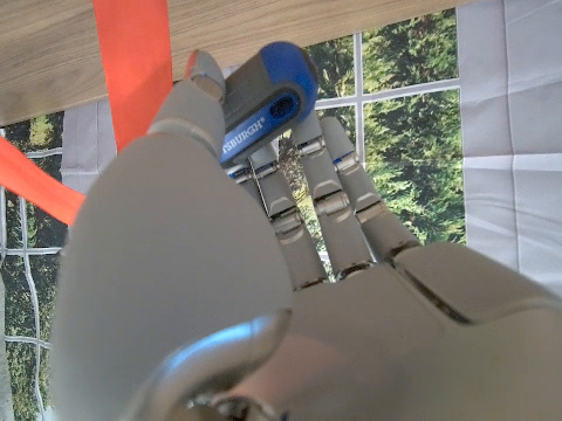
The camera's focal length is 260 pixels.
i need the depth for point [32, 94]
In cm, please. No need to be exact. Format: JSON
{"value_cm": 48}

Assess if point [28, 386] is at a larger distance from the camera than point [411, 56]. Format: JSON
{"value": true}

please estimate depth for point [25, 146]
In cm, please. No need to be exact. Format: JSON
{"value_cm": 59}

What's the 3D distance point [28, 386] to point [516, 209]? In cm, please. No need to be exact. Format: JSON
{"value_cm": 100}

